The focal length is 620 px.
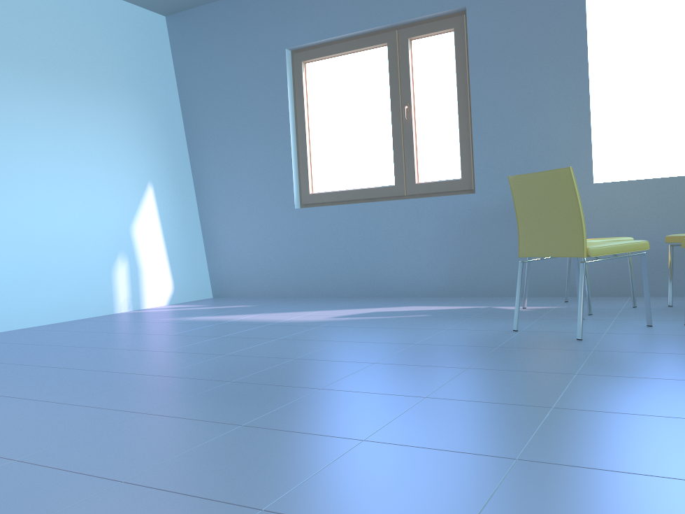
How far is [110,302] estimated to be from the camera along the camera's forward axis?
14.9 feet

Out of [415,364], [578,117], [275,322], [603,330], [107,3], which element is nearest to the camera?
[415,364]

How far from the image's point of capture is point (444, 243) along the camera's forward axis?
4358mm

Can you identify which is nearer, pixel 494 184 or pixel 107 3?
pixel 494 184

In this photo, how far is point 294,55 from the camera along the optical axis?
493 cm

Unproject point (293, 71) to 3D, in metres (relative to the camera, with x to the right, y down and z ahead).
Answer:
(-0.40, -1.49, 4.98)

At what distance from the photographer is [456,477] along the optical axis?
3.90 ft

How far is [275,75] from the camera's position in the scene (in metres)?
4.97

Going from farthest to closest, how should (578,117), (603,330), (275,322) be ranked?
(578,117) → (275,322) → (603,330)

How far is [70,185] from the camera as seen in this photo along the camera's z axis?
14.3 ft

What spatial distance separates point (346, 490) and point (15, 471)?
0.75 metres

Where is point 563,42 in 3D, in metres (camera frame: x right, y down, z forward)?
(1.40, -1.35, 3.90)

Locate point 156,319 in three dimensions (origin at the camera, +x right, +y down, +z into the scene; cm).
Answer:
(-121, 41, 407)

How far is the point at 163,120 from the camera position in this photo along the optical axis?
526 cm

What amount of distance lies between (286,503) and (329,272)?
3726 millimetres

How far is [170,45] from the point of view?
5.49m

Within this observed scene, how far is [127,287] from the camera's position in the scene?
467cm

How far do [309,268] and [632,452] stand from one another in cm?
377

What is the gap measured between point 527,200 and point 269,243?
279cm

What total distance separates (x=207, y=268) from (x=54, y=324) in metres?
1.56

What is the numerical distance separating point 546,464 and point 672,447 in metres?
0.28

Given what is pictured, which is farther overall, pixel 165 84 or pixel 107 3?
pixel 165 84

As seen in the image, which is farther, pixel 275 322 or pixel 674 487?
pixel 275 322
